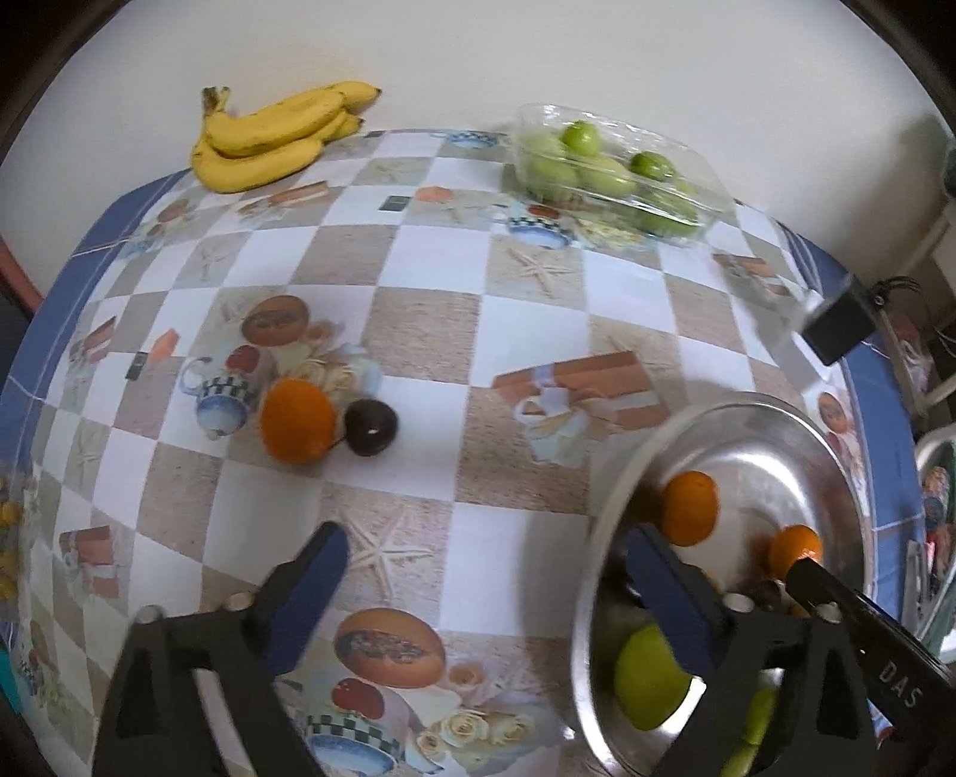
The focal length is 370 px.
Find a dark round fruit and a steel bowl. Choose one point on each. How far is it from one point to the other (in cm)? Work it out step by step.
Dark round fruit: at (370, 419), depth ≈ 16.5 cm
Steel bowl: at (775, 470), depth ≈ 18.2 cm
Gap across the image ≈ 24.4 cm
Depth gap = 18.2 - 16.5 = 1.7 cm
Straight-line distance = √(gap across the image² + depth gap²) = √(24.4² + 1.7²) = 24.5 cm
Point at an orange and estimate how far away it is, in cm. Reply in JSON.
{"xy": [692, 505], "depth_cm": 14.6}
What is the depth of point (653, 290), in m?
0.231
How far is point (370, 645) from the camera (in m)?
0.142
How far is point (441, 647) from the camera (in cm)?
14.5
